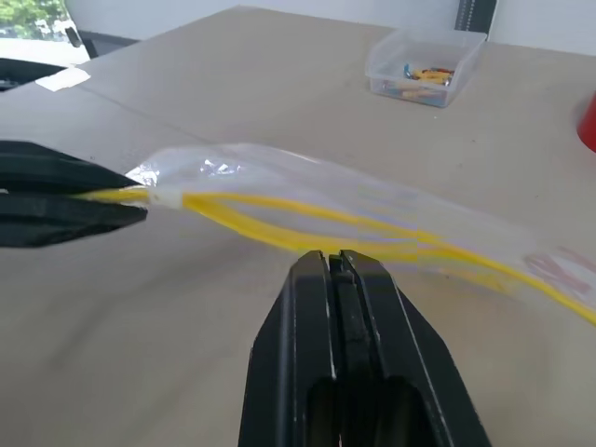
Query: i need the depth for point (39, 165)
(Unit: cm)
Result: 12.9 centimeters
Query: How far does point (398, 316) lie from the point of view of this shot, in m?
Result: 0.067 meters
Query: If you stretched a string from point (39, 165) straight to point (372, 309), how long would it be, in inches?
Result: 5.0 inches
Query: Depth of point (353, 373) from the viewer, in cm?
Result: 5.9 centimeters
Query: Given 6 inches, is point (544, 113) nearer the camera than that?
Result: no
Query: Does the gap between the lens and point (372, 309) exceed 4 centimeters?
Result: yes
